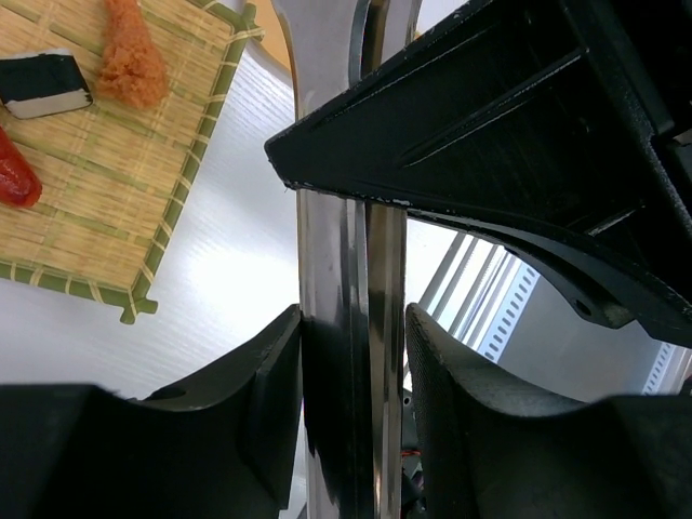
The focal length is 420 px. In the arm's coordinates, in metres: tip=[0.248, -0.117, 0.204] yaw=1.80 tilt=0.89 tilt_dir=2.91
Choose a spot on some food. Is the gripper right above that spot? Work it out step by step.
Food: at (133, 75)
Going straight down, the gripper lands at: (354, 314)
Offset right in the picture ~ -0.064 m
Offset up in the picture ~ 0.117 m
Picture right, in the arm's axes = (cos(yaw), sin(yaw)) = (cos(1.80), sin(1.80)) = (-0.227, 0.974)
Picture up, in the arm's axes = (-sin(yaw), cos(yaw)) = (-0.974, -0.227)
Move = offset right * picture right + offset up * picture up = -0.064 * (-0.227, 0.974) + 0.117 * (-0.974, -0.227) = (-0.099, -0.089) m
New position = tip + move = (0.248, -0.117) + (-0.099, -0.089) = (0.149, -0.206) m
Distance to move = sqrt((-0.099)**2 + (-0.089)**2) = 0.133 m
Lined up (within 0.02 m)? 0.133 >= 0.02, so no
